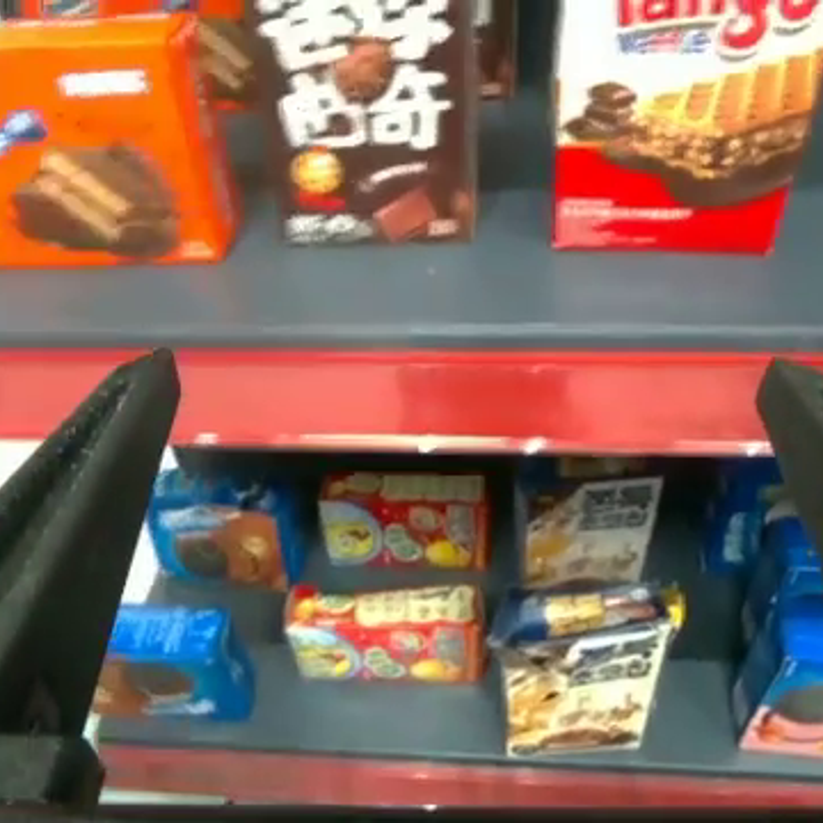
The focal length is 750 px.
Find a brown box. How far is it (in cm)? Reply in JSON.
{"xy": [366, 72], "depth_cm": 29.2}
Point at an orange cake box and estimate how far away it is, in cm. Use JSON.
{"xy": [21, 140], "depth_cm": 30.1}
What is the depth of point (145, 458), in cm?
11.2
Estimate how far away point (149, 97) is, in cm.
28.7
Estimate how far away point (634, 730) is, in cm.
53.3
